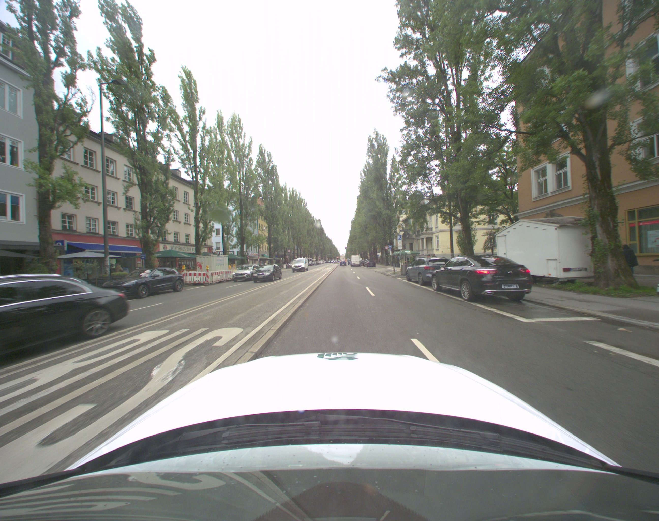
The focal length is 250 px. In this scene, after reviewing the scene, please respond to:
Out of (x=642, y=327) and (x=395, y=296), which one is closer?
(x=642, y=327)

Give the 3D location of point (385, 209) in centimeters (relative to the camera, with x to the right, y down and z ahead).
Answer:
(967, -924, 4668)

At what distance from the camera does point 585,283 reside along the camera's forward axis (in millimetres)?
9883

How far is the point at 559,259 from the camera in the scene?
10122 millimetres

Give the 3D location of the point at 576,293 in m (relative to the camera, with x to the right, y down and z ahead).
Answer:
(8.56, 1.21, 8.70)

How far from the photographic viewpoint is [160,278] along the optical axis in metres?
14.6

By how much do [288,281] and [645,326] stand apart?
1553 centimetres

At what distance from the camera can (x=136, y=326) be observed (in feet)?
19.3

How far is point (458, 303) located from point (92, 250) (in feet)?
87.3

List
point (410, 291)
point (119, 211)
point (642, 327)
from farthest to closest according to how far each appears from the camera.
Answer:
point (119, 211) > point (410, 291) > point (642, 327)

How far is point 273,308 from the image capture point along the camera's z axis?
7298mm

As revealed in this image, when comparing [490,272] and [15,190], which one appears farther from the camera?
[15,190]

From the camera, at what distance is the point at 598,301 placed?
7365mm

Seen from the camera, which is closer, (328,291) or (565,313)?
(565,313)

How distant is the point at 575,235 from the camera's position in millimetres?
10065

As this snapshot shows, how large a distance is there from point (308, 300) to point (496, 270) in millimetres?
6504

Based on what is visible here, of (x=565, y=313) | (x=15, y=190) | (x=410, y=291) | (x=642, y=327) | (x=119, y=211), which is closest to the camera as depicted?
(x=642, y=327)

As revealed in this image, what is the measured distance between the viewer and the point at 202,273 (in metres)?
20.5

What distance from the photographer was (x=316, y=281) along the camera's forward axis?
1647cm

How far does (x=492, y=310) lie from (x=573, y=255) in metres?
6.23

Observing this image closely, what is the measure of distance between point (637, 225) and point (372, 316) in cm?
1692

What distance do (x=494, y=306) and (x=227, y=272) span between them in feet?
73.2

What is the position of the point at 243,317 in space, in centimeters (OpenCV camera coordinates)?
(-234, 148, 638)
